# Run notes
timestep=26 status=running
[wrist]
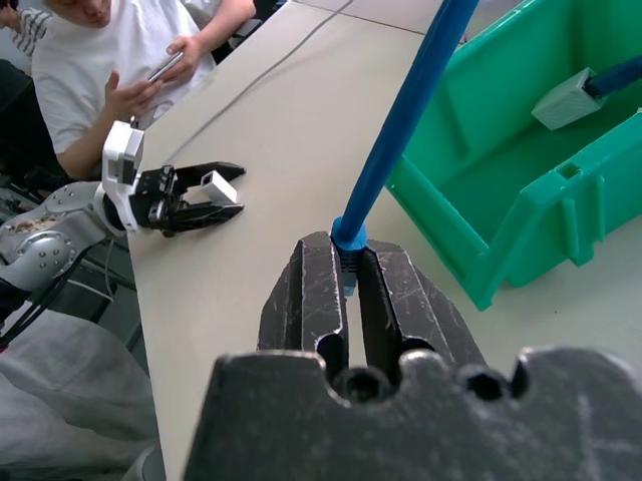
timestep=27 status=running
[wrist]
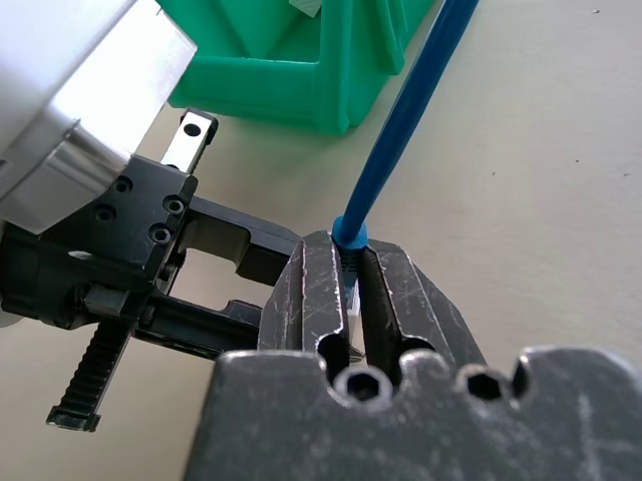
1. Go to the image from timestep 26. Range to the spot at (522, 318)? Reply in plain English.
Depth: 202 mm.
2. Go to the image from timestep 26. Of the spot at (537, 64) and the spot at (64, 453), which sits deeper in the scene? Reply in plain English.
The spot at (64, 453) is further.
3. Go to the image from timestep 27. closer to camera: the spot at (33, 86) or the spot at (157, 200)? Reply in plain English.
That's the spot at (33, 86).
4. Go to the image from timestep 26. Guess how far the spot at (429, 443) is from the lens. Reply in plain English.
I'd estimate 48 mm.
